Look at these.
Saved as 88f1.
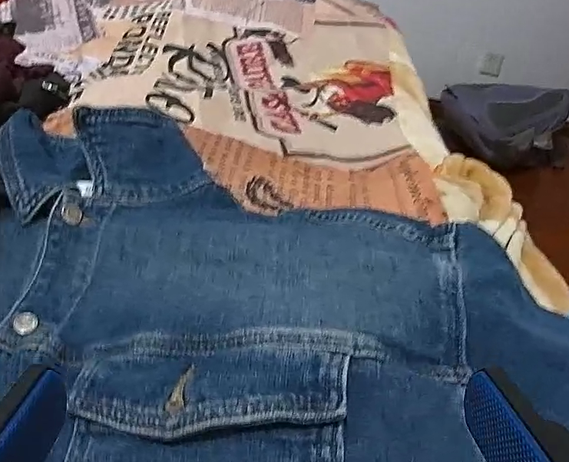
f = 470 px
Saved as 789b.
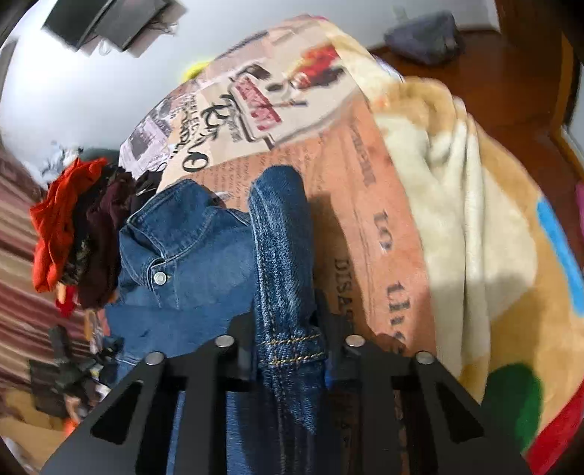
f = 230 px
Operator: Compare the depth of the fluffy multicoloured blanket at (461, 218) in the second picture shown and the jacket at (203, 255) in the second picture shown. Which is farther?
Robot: The jacket.
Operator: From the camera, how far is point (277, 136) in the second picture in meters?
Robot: 0.289 m.
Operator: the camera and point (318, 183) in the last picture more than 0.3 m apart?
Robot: No.
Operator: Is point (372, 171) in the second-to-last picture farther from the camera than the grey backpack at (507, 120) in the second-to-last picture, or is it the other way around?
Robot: The grey backpack at (507, 120) in the second-to-last picture.
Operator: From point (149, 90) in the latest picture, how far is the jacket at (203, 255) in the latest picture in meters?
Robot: 1.459 m.
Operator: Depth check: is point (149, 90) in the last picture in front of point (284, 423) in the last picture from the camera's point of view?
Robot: No.
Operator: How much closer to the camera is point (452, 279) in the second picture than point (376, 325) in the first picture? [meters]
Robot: 0.132 m.
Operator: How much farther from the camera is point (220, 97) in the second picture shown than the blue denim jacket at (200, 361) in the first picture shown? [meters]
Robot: 0.238 m.
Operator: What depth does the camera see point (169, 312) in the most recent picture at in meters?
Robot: 0.230 m.
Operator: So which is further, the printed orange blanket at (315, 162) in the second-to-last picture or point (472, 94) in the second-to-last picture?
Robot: Point (472, 94) in the second-to-last picture.
